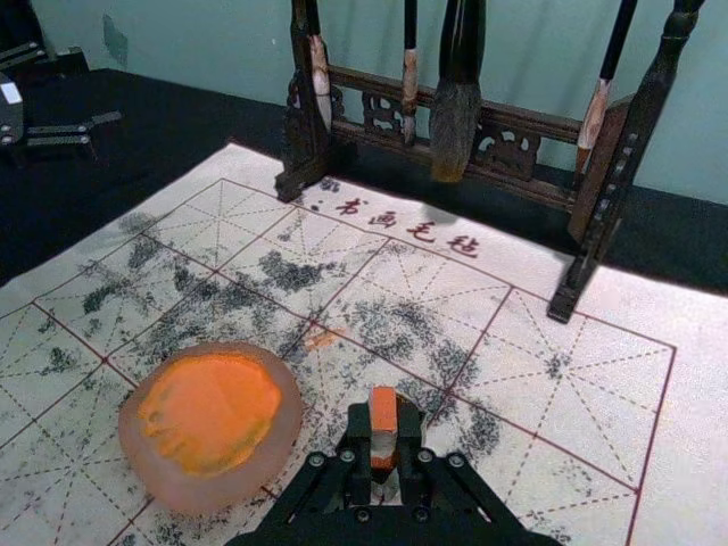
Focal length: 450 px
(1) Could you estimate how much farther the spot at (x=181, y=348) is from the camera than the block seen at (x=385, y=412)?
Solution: 14.7 centimetres.
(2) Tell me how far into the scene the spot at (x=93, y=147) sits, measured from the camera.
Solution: 29.6 centimetres.
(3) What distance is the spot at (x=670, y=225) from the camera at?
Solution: 33.9 centimetres.
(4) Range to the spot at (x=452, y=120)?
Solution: 27.1 centimetres.
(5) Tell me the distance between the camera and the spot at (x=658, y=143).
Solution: 35.3 centimetres.
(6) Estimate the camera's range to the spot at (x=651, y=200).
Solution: 36.3 centimetres.
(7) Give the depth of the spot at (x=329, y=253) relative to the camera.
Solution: 35.2 centimetres.
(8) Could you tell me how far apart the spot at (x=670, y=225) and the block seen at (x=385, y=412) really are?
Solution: 30.8 centimetres.
